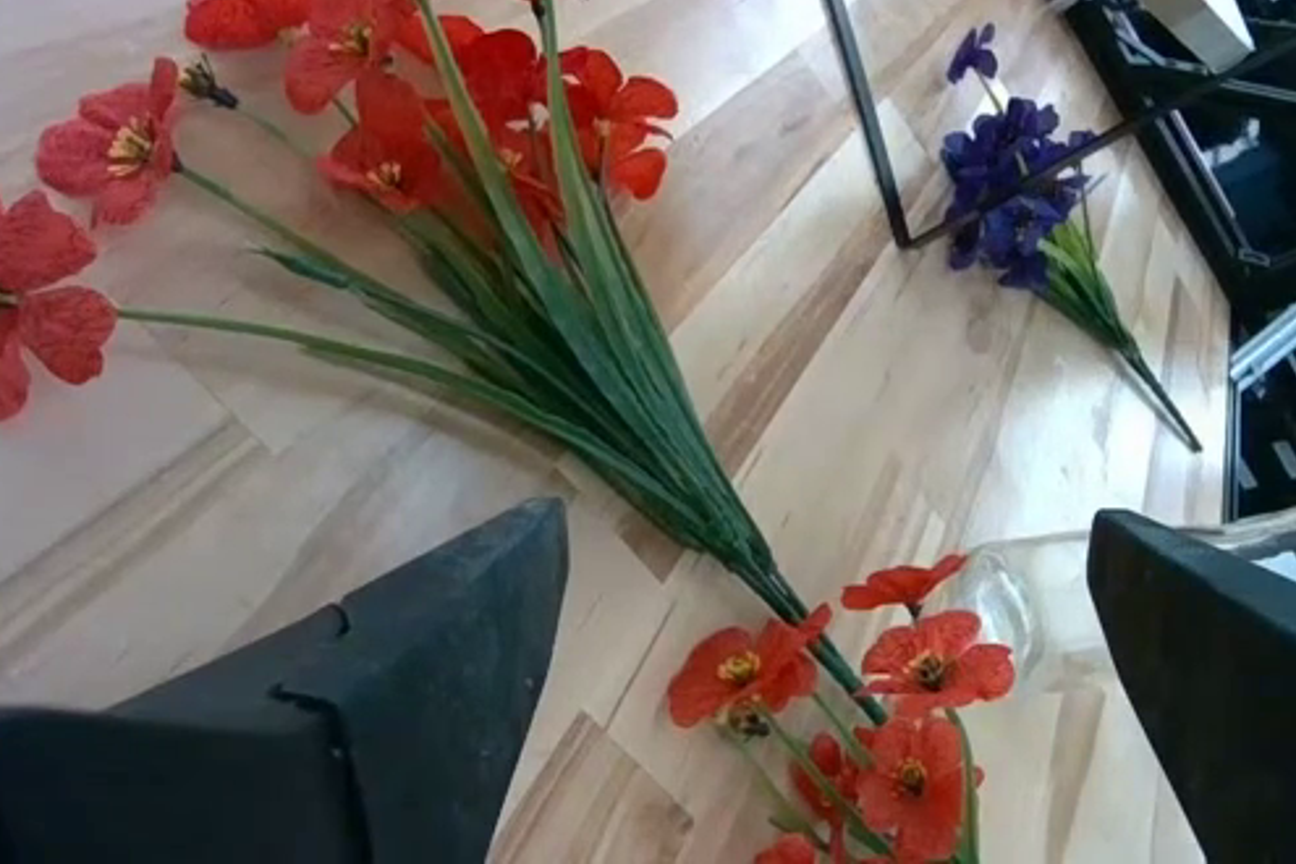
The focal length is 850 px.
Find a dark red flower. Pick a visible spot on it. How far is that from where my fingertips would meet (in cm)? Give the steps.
Where the fingertips would meet: at (842, 548), depth ≈ 11.0 cm
Dark red flower: at (3, 250), depth ≈ 13.8 cm
Ahead = object depth - fingertip depth = 13.8 - 11.0 = 2.8 cm
Right of the fingertips ≈ -13.5 cm
Down from the fingertips ≈ -4.4 cm
Total distance = √(ahead² + right² + down²) = √(2.8² + (-13.5)² + (-4.4)²) = 14.5 cm
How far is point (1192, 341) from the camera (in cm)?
63.9
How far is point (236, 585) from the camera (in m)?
0.16
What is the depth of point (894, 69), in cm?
42.4
